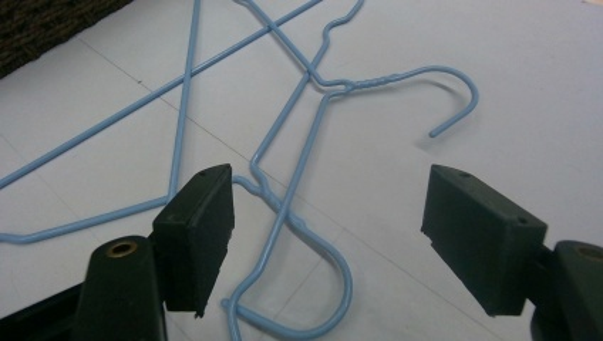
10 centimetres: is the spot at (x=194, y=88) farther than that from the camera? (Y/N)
Y
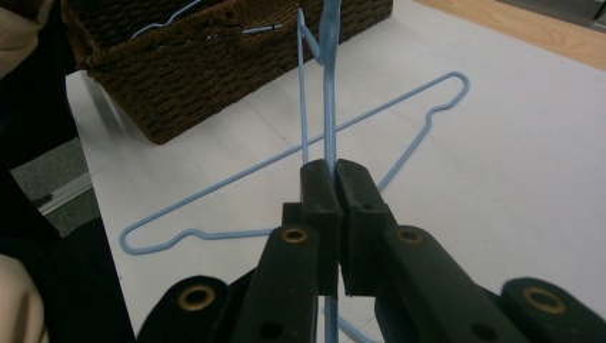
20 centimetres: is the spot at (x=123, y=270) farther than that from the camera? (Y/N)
Y
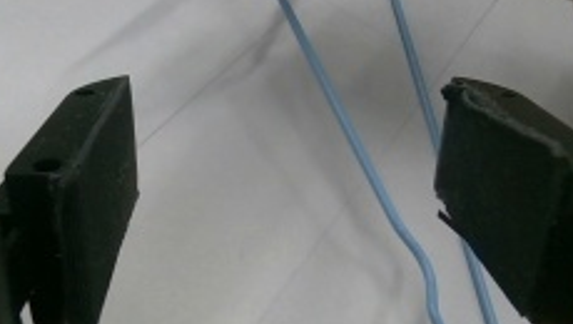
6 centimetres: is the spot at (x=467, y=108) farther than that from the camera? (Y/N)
Y
